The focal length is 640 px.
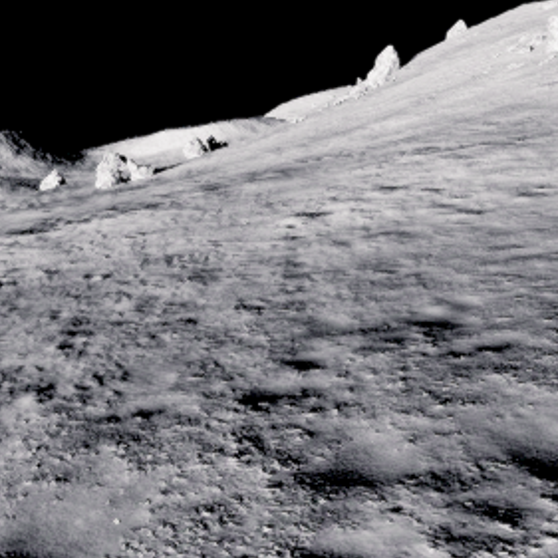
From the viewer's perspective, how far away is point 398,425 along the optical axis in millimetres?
5828

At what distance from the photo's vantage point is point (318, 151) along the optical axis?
41.5m

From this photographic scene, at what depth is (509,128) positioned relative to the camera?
27888 millimetres

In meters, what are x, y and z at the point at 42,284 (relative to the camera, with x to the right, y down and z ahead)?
(-6.50, 0.28, 18.11)

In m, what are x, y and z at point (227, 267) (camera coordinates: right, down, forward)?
(-1.19, -0.20, 15.33)

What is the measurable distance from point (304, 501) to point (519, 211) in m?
11.5

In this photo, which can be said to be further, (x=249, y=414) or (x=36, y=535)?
(x=249, y=414)

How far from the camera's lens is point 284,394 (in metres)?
7.14

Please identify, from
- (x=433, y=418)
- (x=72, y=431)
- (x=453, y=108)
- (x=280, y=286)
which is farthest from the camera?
(x=453, y=108)

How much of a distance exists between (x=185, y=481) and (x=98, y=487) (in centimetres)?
88

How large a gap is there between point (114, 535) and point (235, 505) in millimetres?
992

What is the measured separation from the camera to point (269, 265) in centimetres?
1462

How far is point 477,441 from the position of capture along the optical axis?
5.24 meters

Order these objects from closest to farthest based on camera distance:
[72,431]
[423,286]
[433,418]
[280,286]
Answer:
1. [433,418]
2. [72,431]
3. [423,286]
4. [280,286]

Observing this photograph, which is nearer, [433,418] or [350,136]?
[433,418]

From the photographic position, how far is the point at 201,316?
1144cm

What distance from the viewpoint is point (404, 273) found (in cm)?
1161

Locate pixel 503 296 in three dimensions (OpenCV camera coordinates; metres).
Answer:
(3.25, 0.29, 9.10)

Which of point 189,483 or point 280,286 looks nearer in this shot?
point 189,483

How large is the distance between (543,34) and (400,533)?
54.1 meters

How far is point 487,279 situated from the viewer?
10160 millimetres

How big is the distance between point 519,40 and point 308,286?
48.6 meters

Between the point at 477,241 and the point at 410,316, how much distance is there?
4461 millimetres
